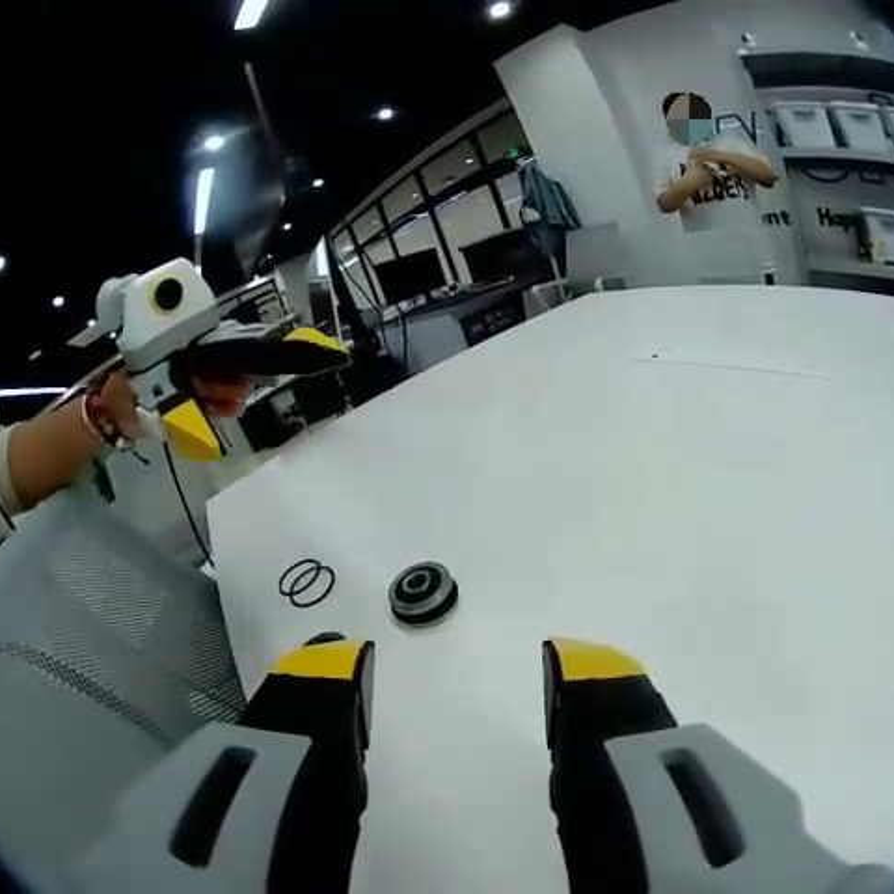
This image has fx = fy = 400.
Give your best guess for how wide the wheel is. (Unit: cm) A rough figure will do. Around 4 centimetres, I'd say.
